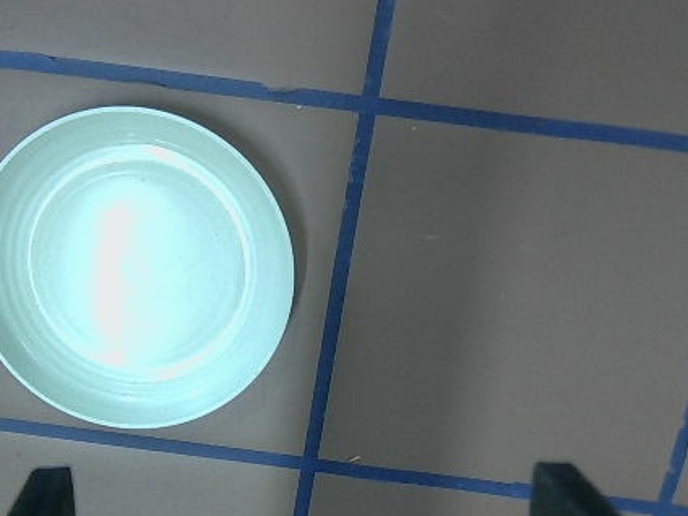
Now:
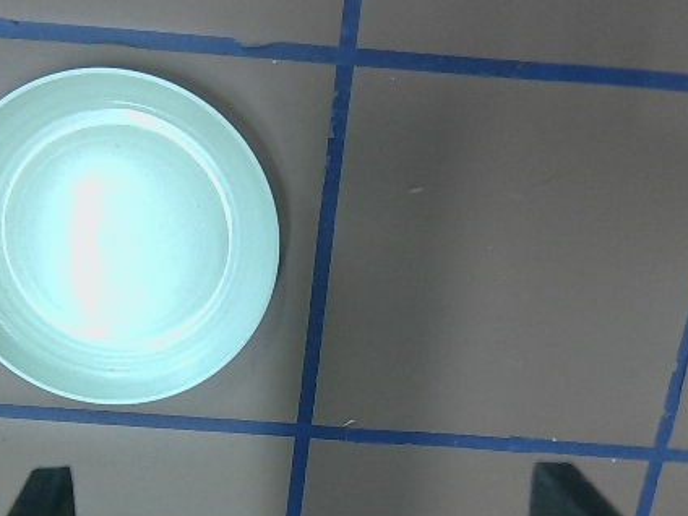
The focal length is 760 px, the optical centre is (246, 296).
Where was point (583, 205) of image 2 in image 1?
[596, 260]
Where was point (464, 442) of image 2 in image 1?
[468, 485]
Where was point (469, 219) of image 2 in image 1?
[483, 268]
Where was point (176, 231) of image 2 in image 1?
[195, 264]
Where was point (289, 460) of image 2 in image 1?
[294, 491]
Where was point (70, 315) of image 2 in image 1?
[89, 339]
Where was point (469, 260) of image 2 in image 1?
[481, 307]
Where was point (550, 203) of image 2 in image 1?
[564, 256]
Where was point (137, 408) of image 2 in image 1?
[148, 432]
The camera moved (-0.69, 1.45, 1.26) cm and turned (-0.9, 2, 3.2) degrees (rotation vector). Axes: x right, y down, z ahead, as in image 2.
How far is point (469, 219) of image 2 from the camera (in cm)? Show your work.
Match in image 1: (483, 268)
Lens distortion: small
With the camera's turn undone = (483, 268) rotated by (0.9, -2, -3.2) degrees = (452, 244)
Disparity in y = 244 - 219 = 25 px
Pixels from centre = 244 - 296 = -52 px
Depth = (focal length · move down - pixels from centre · move ahead) / disparity = (760 · 1.45 - (-52) · 1.26) / 25 = (1102 - (-65.52)) / 25 = 1167.52 / 25 = 46.7 cm
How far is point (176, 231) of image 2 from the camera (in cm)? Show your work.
Match in image 1: (195, 264)
Lens distortion: small
With the camera's turn undone = (195, 264) rotated by (0.9, -2, -3.2) degrees = (166, 256)
Disparity in y = 256 - 231 = 25 px
Pixels from centre = 256 - 296 = -40 px
Depth = (focal length · move down - pixels from centre · move ahead) / disparity = (760 · 1.45 - (-40) · 1.26) / 25 = (1102 - (-50.4)) / 25 = 1152.4 / 25 = 46.1 cm
